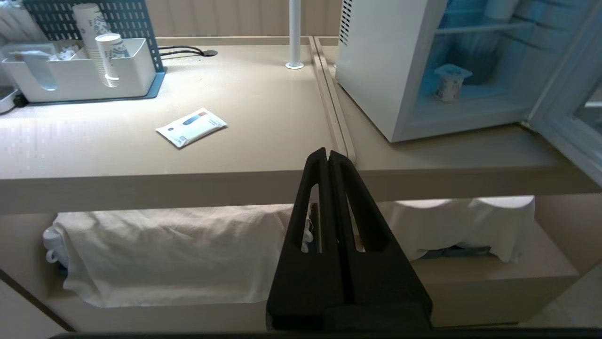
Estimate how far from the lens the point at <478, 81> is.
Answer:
742 mm
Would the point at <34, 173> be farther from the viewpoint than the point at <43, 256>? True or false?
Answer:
false
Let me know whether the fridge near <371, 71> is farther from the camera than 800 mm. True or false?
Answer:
false
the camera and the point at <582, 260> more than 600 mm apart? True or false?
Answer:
true
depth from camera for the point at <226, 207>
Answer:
904 mm
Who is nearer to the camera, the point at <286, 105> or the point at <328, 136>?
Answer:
the point at <328, 136>
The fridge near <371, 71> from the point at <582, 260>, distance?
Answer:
953 mm
